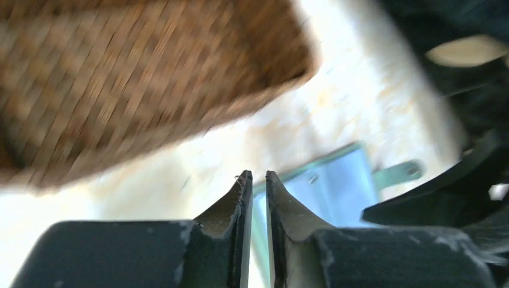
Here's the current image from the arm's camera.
[INFO] range to the wicker basket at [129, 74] from gripper tips: 13.0 centimetres
